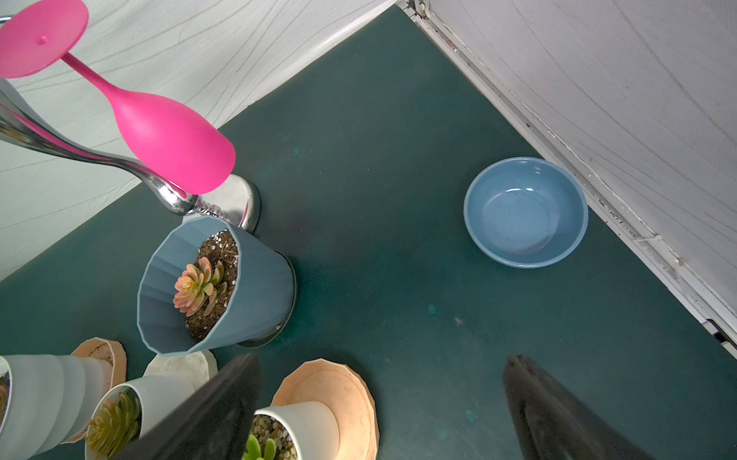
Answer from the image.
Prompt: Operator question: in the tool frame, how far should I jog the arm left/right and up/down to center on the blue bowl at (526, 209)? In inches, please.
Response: 7.1 in right / 1.3 in down.

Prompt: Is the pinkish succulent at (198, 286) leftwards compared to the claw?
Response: Yes.

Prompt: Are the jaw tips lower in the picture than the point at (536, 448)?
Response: No.

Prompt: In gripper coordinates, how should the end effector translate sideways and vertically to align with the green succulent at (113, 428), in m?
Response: 0.302 m left / 0.239 m down.

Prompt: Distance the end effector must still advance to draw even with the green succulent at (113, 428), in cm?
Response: ~10.4 cm.

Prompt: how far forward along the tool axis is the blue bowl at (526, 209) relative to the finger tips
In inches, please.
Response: ~8.9 in.

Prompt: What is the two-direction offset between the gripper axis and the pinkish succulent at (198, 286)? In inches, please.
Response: 7.9 in left / 3.9 in down.

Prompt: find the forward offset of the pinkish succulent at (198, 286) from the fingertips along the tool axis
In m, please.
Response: ~0.169 m.

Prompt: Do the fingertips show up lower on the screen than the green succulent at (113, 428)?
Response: No.

